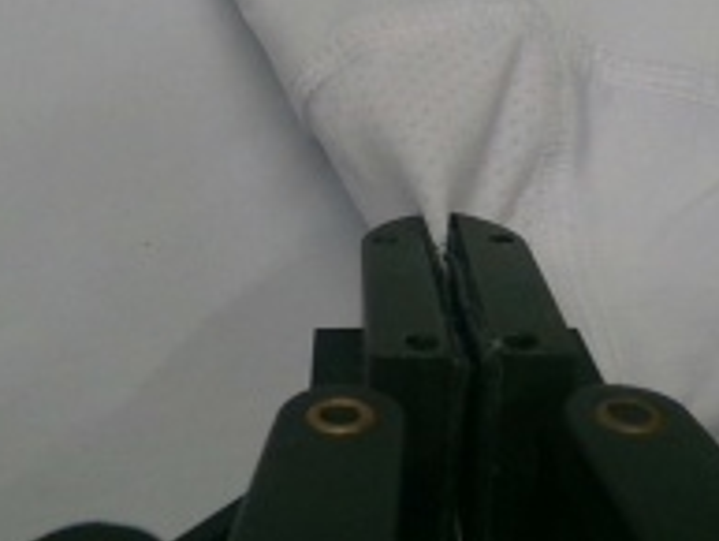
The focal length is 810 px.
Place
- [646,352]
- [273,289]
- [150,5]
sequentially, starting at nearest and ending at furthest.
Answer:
[646,352], [273,289], [150,5]

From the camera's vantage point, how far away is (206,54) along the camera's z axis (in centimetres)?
14.1

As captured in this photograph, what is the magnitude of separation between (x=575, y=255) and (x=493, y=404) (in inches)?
1.64

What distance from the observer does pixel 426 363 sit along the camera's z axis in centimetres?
7.5

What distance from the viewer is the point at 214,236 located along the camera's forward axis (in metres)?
0.125

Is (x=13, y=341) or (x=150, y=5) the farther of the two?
(x=150, y=5)

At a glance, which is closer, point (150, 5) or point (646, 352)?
point (646, 352)

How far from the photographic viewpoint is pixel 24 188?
129 millimetres

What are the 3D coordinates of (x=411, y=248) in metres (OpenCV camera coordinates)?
(0.006, -0.003, 0.096)

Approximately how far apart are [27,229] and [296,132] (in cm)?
4.5

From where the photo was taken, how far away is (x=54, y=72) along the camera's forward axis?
139 millimetres

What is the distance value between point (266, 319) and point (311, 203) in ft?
0.060

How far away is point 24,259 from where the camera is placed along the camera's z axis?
12.3cm

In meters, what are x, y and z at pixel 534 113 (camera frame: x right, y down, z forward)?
(0.026, -0.023, 0.119)

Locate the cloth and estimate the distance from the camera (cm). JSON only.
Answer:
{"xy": [683, 128], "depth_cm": 12.4}

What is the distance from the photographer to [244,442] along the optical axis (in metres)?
0.112

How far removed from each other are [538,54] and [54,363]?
8.7 centimetres

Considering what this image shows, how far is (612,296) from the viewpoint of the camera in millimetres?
106
